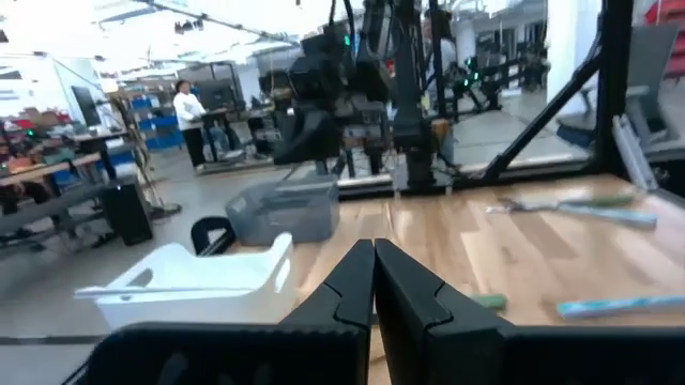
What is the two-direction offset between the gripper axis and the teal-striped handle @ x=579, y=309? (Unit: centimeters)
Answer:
It's 21.1 cm to the right and 15.6 cm down.
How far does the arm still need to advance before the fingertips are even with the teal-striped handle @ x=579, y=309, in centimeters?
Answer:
Around 17.3 cm to go.
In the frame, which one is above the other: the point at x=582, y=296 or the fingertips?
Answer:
The fingertips appear above the point at x=582, y=296 in the frame.
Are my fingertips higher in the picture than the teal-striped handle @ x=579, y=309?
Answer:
Yes.
